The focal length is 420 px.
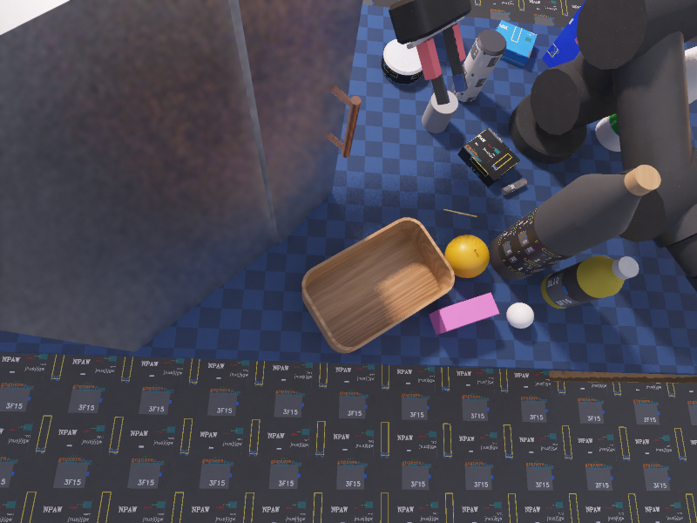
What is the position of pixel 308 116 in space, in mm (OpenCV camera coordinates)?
(-42, -155, 449)

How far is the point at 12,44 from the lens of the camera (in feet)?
0.628

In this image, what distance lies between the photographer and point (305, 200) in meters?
0.657

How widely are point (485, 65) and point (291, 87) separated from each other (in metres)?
0.496

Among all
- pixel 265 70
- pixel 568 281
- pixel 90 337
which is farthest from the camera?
pixel 568 281

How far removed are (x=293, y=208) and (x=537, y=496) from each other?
4.618 ft

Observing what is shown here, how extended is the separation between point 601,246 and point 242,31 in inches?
29.50

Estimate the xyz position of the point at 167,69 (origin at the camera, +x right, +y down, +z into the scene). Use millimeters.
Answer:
(-113, -120, 264)

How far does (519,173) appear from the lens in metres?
0.806

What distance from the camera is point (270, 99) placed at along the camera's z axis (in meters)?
0.362

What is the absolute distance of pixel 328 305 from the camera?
696 millimetres

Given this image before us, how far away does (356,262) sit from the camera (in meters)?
0.720

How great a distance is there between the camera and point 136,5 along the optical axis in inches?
8.57

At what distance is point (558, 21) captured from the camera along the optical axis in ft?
6.676

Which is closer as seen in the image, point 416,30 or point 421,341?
point 416,30

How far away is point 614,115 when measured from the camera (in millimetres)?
798

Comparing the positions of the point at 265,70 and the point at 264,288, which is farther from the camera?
the point at 264,288

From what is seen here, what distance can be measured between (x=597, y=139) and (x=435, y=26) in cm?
51.9

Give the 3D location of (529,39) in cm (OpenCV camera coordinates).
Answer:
(36.9, -45.3, 86.0)

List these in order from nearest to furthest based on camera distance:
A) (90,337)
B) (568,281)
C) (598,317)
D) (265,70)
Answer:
1. (265,70)
2. (90,337)
3. (568,281)
4. (598,317)

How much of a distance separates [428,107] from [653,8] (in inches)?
13.44

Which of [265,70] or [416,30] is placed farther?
[416,30]

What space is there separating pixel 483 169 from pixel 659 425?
143.1 cm
